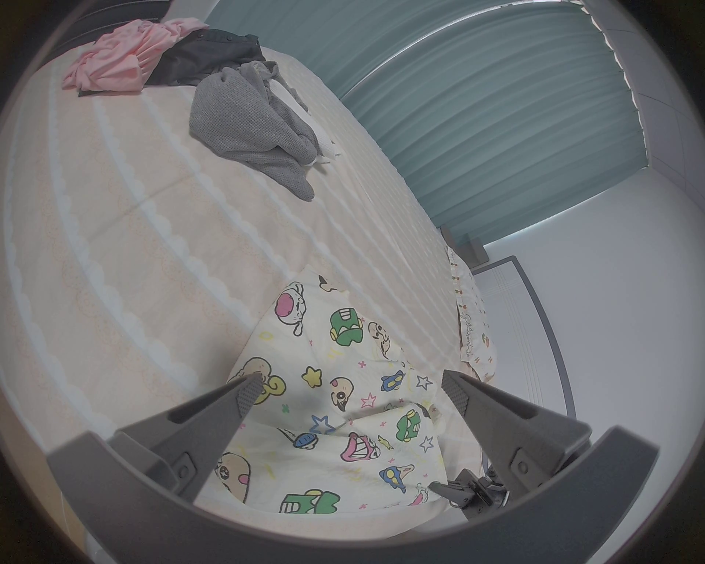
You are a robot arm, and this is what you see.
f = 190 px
The estimated depth of the point at (483,328) from the camera is 751 mm.
From where the picture was taken, the point at (475,218) is about 1392 mm away.
The scene depth at the point at (208,268) is 158 mm.
The point at (430,200) lies at roughly 1390 mm from the camera.
Compared with the point at (217,242), the point at (364,345) is farther from the lens by 57 mm.
